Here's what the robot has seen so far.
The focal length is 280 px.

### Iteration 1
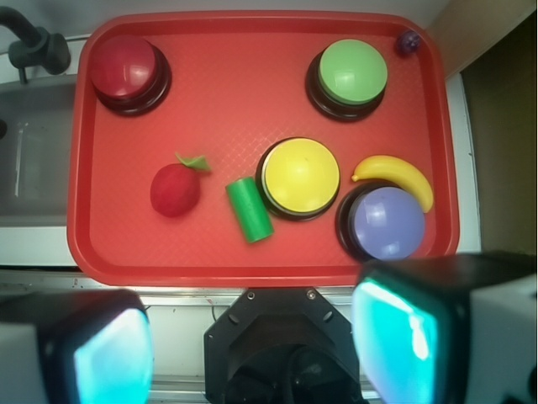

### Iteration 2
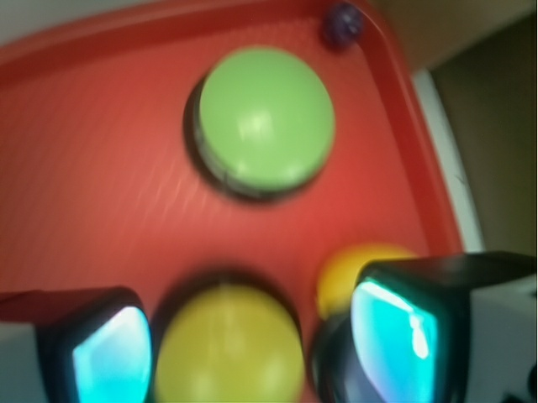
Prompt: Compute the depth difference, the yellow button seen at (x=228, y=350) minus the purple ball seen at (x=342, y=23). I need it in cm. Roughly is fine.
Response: approx. -4 centimeters

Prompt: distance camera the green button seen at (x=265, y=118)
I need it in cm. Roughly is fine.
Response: approx. 14 centimeters

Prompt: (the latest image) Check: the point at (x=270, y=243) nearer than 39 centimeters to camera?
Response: yes

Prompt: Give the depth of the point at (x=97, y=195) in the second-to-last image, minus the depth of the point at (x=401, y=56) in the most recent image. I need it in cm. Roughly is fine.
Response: 11 centimeters

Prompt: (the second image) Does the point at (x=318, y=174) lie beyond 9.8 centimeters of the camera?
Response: yes

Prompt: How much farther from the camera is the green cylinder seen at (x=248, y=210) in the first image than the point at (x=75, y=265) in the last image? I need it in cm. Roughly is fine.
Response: 12 centimeters

